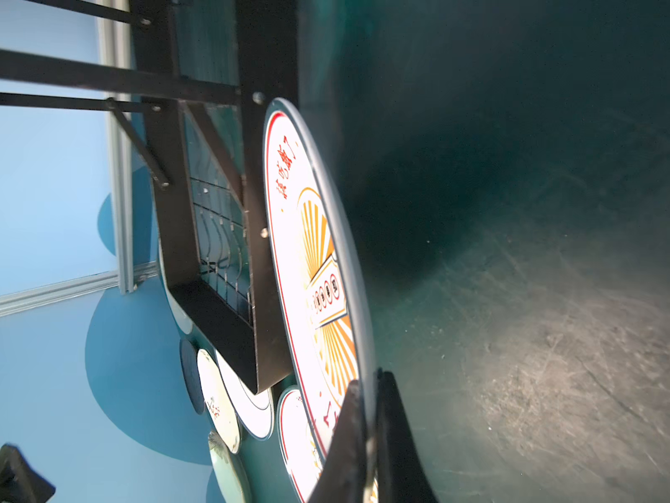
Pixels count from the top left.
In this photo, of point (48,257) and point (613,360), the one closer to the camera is point (613,360).
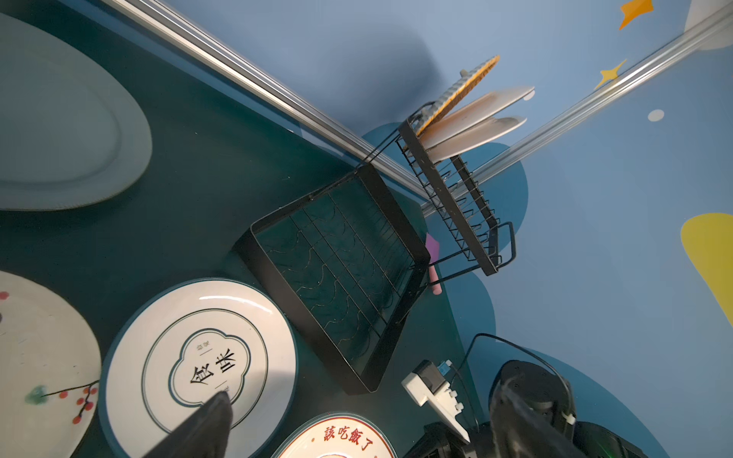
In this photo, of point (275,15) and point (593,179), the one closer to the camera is point (275,15).
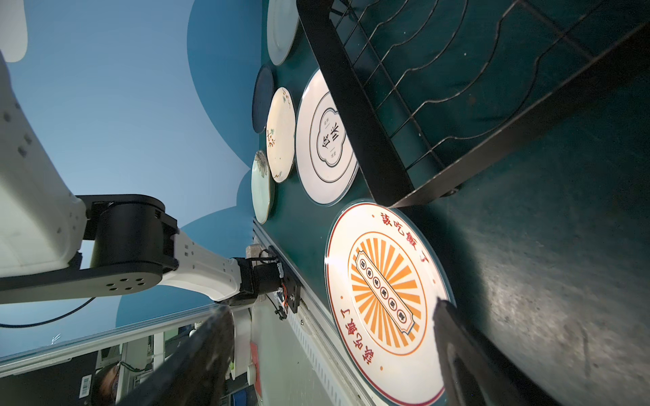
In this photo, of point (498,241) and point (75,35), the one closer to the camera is point (498,241).
